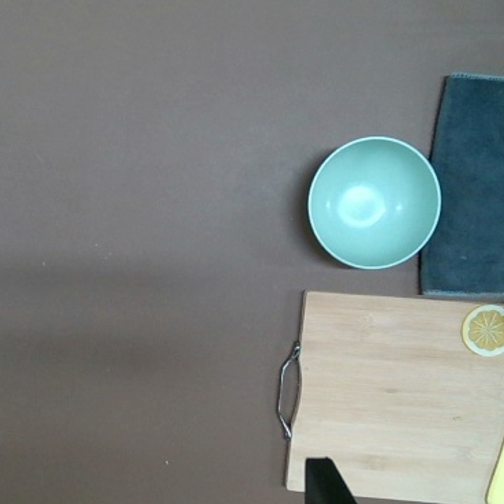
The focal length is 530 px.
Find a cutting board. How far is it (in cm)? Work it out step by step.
Pixel: (399, 403)
Endpoints: (433, 501), (451, 301)
Size in the image = sqrt((451 - 433)**2 + (501 - 301)**2) = 201 px
True size ~ 23.5 cm
Depth = focal length * true size / size in the image = 530 * 23.5 / 201 = 62.0 cm
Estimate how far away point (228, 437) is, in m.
0.625
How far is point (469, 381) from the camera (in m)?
0.591
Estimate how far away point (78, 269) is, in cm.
60.9
